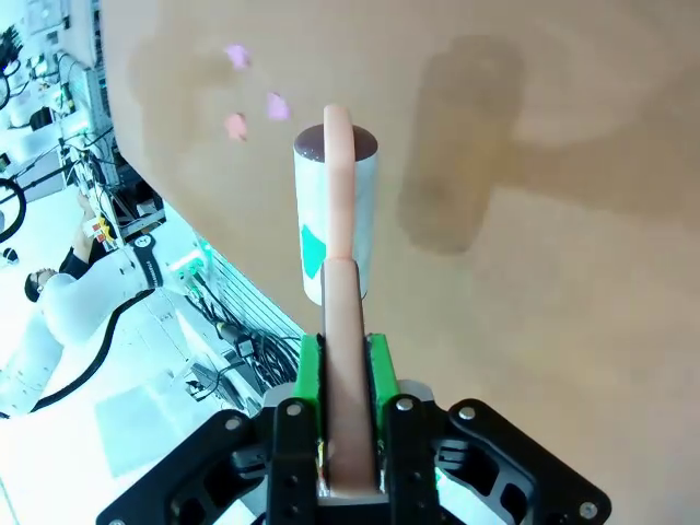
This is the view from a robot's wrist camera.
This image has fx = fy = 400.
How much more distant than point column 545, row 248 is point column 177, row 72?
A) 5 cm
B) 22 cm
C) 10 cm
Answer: B) 22 cm
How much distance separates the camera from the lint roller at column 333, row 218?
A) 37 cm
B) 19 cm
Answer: B) 19 cm
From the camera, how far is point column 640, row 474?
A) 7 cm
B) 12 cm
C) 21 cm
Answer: C) 21 cm
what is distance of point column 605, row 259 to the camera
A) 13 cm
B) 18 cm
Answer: B) 18 cm
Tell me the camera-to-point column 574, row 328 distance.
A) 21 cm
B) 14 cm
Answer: A) 21 cm
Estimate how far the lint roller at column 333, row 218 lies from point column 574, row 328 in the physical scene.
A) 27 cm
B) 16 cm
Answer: B) 16 cm
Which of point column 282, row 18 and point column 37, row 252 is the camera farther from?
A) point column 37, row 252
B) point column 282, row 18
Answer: A) point column 37, row 252
